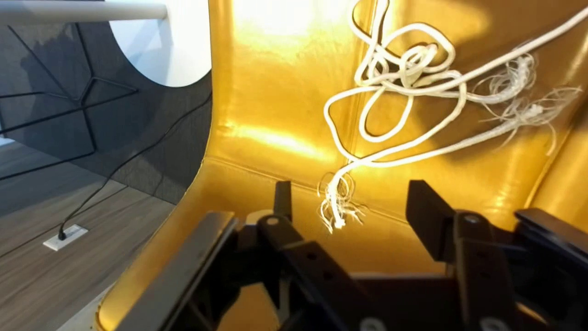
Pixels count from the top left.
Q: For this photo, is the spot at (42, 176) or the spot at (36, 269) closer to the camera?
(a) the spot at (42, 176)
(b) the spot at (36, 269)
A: (b)
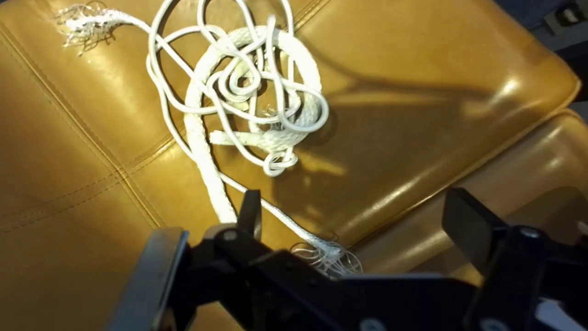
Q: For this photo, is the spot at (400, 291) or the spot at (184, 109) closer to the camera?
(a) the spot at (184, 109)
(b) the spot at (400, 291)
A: (b)
